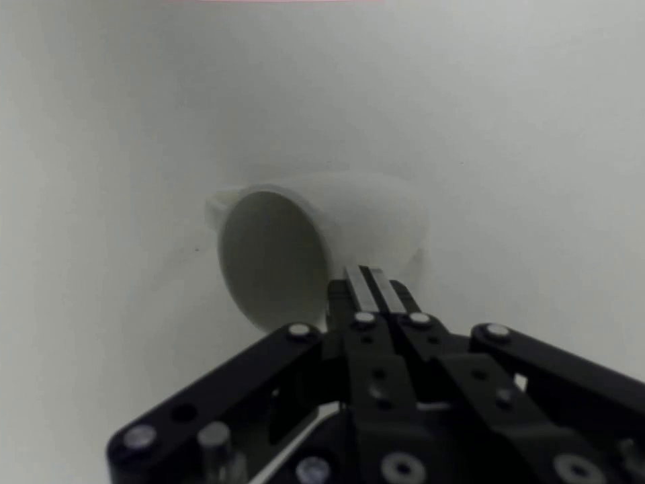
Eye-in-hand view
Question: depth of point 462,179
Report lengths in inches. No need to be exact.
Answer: about 12in

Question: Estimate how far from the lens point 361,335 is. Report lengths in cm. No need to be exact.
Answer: about 12cm

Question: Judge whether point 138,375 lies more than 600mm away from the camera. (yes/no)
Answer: no

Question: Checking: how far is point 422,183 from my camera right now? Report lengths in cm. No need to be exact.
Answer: about 30cm

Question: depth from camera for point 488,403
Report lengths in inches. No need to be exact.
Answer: about 4in

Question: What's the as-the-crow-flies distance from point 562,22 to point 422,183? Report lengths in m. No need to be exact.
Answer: about 0.11m

